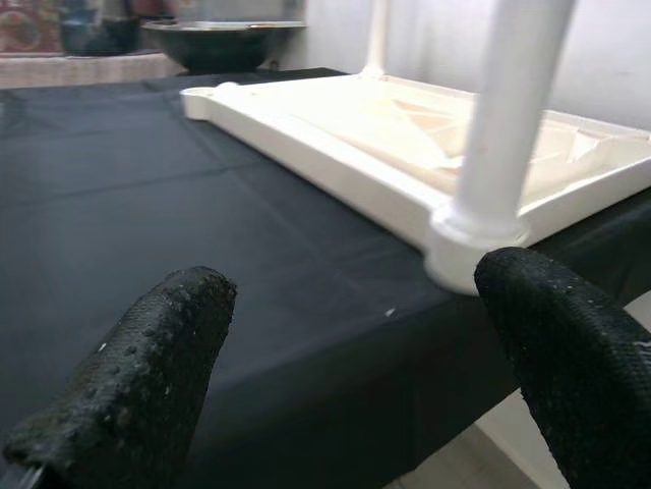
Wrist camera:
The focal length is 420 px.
How big is the depth gap between the spot at 275,53 and the spot at 361,406?
a. 78.0 in
b. 38.0 in
c. 160.1 in
d. 328.9 in
b
What's the distance from my viewpoint to the spot at 434,245?
a. 10.6 in
b. 15.8 in
a
Give me the range from the camera to the spot at 119,347.
a. 5.1 in
b. 0.6 in
c. 1.2 in
d. 2.5 in
d
Camera-to-spot at 59,285 range?
a. 18.4 in
b. 9.3 in
b
Is the spot at 148,182 or is the spot at 7,224 the farther one from the camera?
a. the spot at 7,224
b. the spot at 148,182
b
Any idea how far the spot at 361,406 is from the spot at 7,224?
a. 16.1 in
b. 11.2 in
c. 23.3 in
b
How much is the distance from the spot at 434,245 to the spot at 148,182?
a. 6.7 in
b. 10.5 in
b
